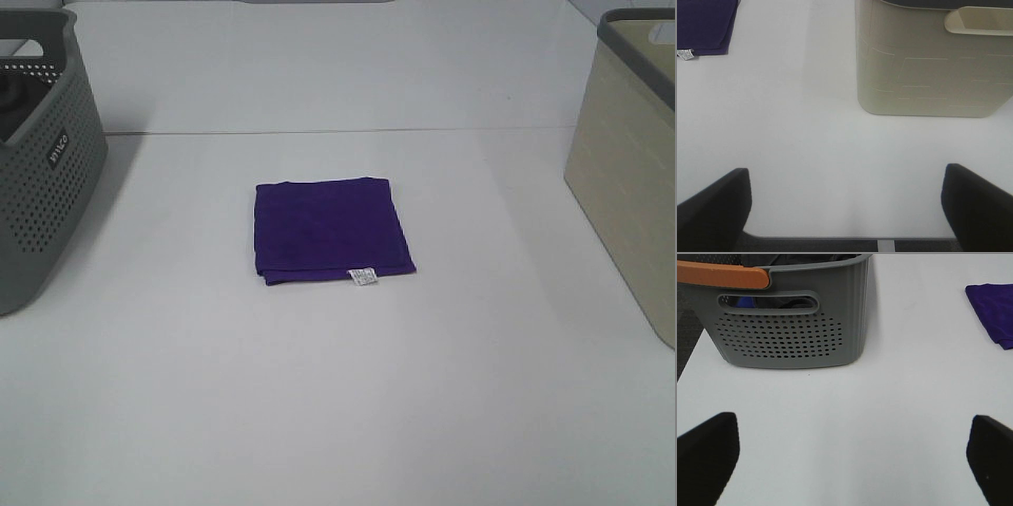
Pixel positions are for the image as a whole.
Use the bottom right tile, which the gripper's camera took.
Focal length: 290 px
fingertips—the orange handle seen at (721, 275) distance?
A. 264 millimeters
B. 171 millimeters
A. 264 millimeters
